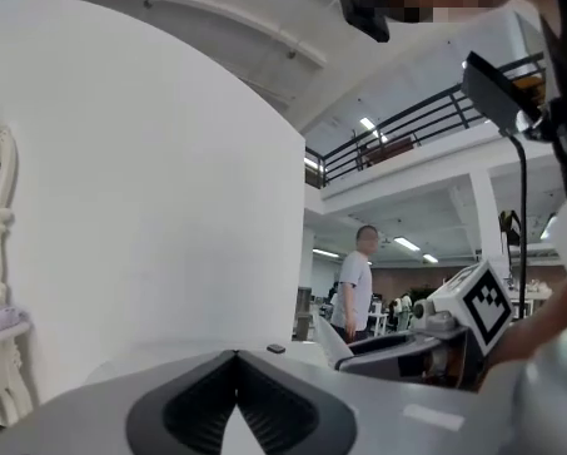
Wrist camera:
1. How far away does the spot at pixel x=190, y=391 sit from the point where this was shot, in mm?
49 mm
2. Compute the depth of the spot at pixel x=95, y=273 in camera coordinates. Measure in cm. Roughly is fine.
46 cm
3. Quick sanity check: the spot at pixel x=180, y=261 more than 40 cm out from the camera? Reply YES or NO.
YES
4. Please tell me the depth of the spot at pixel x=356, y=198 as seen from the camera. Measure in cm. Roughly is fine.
301 cm
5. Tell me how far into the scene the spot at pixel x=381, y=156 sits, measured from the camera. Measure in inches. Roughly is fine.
119 in
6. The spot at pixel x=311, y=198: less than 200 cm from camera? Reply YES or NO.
NO
